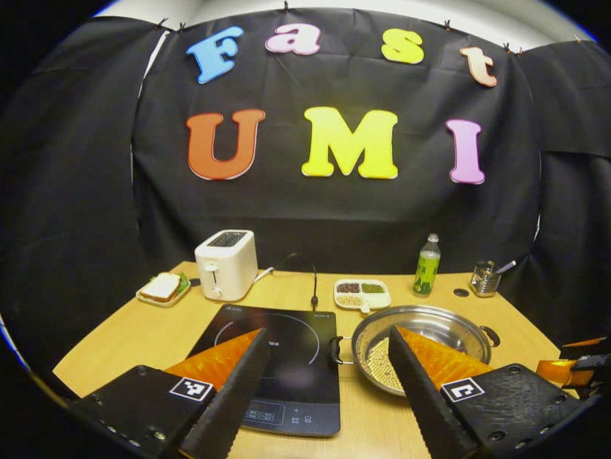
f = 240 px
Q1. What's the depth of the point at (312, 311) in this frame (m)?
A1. Close to 0.497 meters.

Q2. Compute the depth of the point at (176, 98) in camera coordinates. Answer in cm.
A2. It's roughly 74.1 centimeters from the lens.

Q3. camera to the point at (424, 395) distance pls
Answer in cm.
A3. Approximately 6.5 centimeters.

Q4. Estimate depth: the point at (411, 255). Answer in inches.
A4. I'd estimate 32.9 inches.

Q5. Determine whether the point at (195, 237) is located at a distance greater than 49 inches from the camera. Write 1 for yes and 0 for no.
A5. 0

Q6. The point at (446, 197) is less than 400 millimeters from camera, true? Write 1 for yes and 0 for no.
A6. 0

